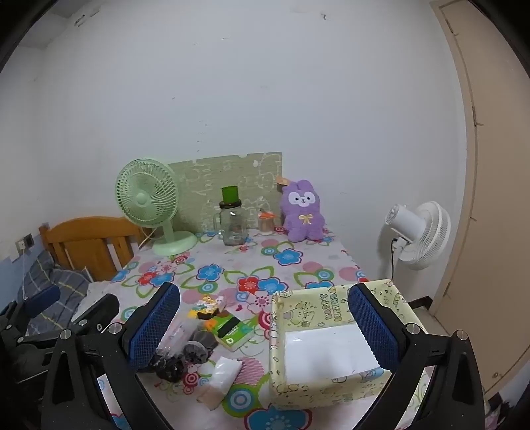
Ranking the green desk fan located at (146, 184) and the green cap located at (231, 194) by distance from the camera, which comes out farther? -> the green cap
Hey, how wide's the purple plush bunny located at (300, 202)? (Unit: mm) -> 120 millimeters
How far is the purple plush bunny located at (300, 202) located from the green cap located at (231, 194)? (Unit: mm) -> 226 millimeters
